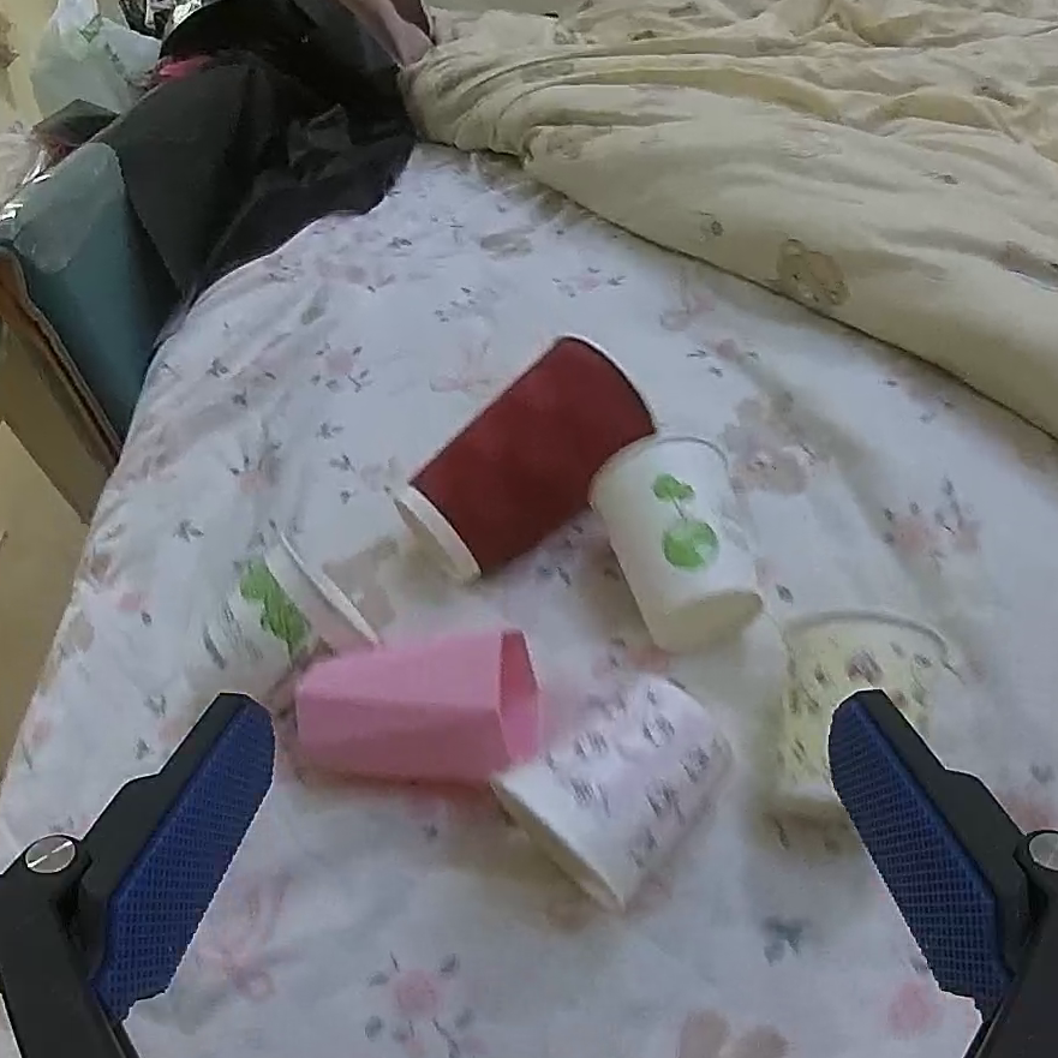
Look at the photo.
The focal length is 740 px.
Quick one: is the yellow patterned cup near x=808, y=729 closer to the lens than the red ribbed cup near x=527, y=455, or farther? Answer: Closer.
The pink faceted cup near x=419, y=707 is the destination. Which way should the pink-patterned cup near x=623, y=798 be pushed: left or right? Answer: Left.
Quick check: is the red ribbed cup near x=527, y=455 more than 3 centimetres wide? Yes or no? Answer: Yes.
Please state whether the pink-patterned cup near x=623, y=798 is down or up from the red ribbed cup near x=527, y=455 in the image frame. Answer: Down.
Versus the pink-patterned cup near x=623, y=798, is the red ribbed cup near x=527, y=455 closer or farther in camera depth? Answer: Farther.
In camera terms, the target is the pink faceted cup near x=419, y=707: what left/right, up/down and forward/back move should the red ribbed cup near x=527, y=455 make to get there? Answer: 4.1 centimetres left, 10.5 centimetres down, 8.8 centimetres back.
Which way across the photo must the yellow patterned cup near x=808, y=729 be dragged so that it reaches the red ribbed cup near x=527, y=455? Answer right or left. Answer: Left.
